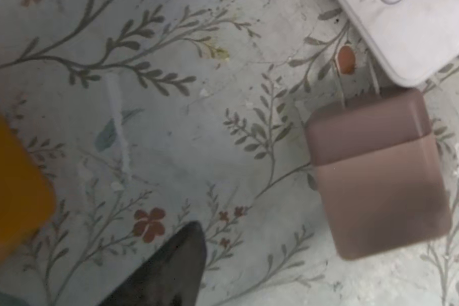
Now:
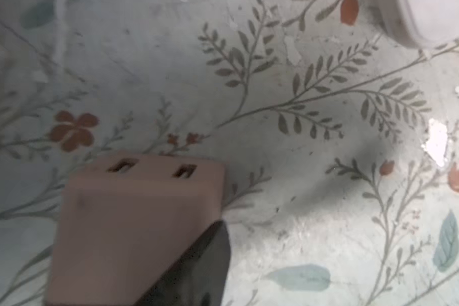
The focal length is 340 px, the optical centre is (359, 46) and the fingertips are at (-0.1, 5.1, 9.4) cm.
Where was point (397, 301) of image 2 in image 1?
out of view
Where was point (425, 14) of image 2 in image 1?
[399, 56]
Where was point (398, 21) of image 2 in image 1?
[380, 66]
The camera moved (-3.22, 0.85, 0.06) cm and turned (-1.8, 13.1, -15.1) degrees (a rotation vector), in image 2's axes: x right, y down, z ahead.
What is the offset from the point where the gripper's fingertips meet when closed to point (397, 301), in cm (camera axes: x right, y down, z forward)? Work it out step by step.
In image 1: out of view, so can't triangulate
Depth: about 13.9 cm
Right of the camera: about 1.6 cm
Down from the camera: about 9.8 cm
From the fingertips = (right, down, depth) - fingertips = (1.6, 9.8, 13.9) - (-0.1, 5.1, 9.4) = (1.7, 4.7, 4.5) cm
Would closing now pinch that exact spot? no
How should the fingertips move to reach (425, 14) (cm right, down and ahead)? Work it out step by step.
In image 1: (399, 56)
Lens distortion: small
Corrected for the turn = (399, 56) rotated by (1.8, -13.1, 15.1) degrees = (319, 45)
Shift in x = 319 - 425 = -106 px
Pixels from centre = 319 - 359 = -40 px
Depth = (focal length * move right - pixels from centre * move ahead) / shift = (340 * (-3.22) - (-40) * 0.06) / (-106) = (-1094.8 - (-2.4)) / (-106) = -1092.4 / (-106) = 10.3 cm
Right of the camera = (x - centre x) * depth / focal length = (425 - 359) * 10.3 / 340 = 2.0 cm
Down from the camera = (y - centre y) * depth / focal length = (14 - 46) * 10.3 / 340 = -1.0 cm
From the fingertips = (right, down, depth) - fingertips = (2.0, -1.0, 10.3) - (-0.1, 5.1, 9.4) = (2.1, -6.1, 0.9) cm
Would closing now pinch that exact spot? no
